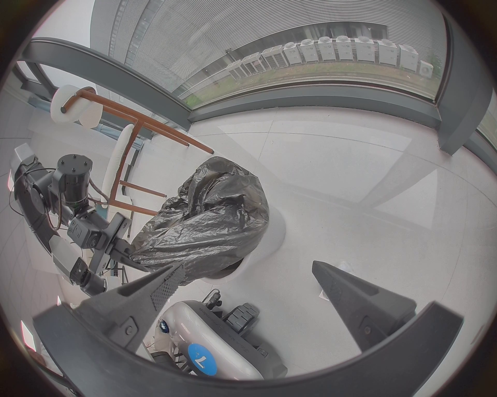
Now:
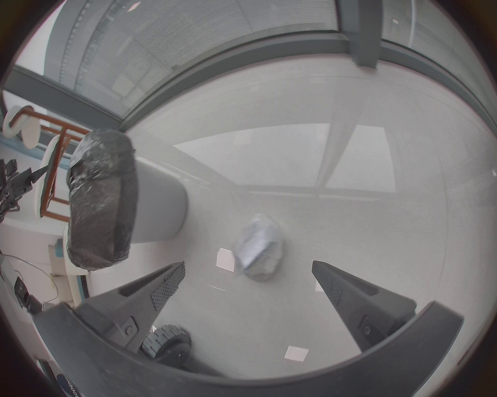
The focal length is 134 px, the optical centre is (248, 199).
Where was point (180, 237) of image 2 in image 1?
[278, 254]
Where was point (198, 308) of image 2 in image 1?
[277, 305]
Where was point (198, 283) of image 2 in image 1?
[285, 289]
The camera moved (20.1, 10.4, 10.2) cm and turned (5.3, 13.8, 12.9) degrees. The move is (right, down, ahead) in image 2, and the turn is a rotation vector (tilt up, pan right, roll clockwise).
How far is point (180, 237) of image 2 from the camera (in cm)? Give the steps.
Same point in image 1: (278, 254)
Lens distortion: too large to triangulate
Depth ≈ 29.7 cm
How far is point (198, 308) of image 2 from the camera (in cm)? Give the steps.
Same point in image 1: (277, 305)
Lens distortion: too large to triangulate
Depth ≈ 24.4 cm
